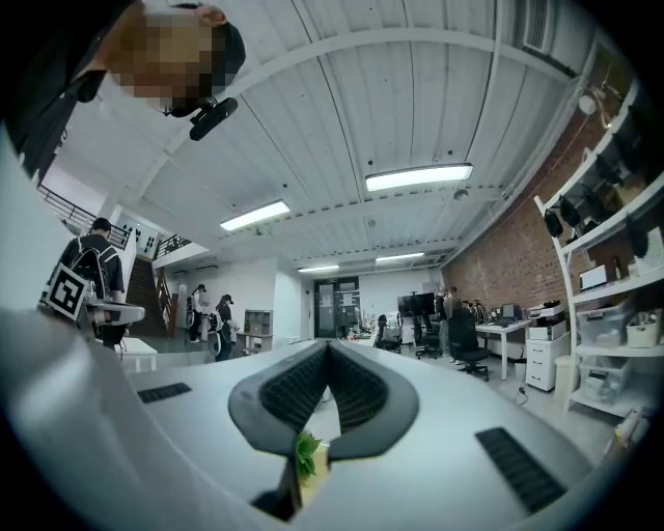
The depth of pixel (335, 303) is 5596 millimetres.
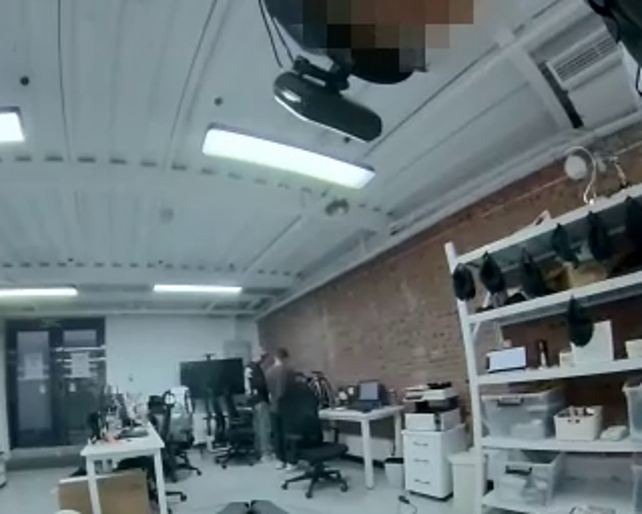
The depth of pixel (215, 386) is 4686 millimetres.
